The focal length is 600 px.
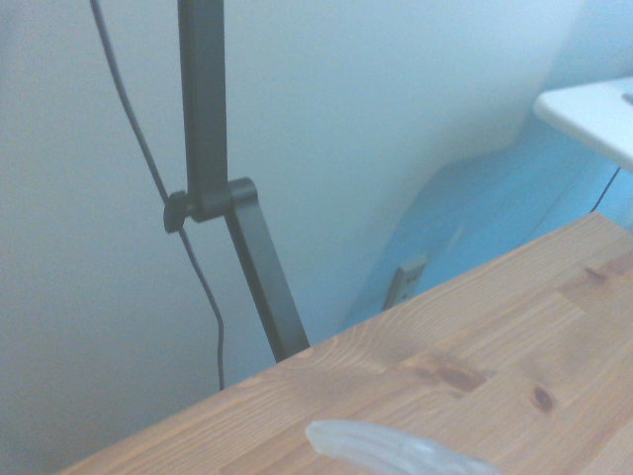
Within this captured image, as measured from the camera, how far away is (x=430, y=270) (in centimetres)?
115.8

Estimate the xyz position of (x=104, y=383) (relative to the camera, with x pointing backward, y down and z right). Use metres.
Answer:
(-0.743, 0.172, -0.257)

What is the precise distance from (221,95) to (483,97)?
1.960ft

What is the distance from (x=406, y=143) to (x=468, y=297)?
406 millimetres

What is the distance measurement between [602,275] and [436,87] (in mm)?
362

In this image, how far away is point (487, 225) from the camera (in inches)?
47.05

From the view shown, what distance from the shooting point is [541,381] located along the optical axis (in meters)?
0.433

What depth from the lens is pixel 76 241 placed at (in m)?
0.599

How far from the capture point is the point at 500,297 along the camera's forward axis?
49.8cm

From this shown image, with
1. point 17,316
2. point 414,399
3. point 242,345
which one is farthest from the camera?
point 242,345

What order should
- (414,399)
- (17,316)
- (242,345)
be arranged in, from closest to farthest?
(414,399)
(17,316)
(242,345)

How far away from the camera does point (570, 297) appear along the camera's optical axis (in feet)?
1.708

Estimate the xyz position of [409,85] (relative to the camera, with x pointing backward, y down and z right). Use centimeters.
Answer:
(-77.2, -20.4, 12.4)

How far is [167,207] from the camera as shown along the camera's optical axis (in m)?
0.444

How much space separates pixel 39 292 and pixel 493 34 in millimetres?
650

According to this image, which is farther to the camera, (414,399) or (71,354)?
(71,354)

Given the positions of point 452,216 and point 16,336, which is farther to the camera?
point 452,216

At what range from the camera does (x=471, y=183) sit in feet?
3.432

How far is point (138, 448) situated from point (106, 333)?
0.405 m

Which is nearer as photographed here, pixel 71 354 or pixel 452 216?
pixel 71 354

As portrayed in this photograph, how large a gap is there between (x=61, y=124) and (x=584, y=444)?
475 millimetres

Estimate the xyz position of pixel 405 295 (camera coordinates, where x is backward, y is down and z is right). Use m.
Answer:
(-1.145, 0.098, 0.176)

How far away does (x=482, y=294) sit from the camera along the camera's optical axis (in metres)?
0.495
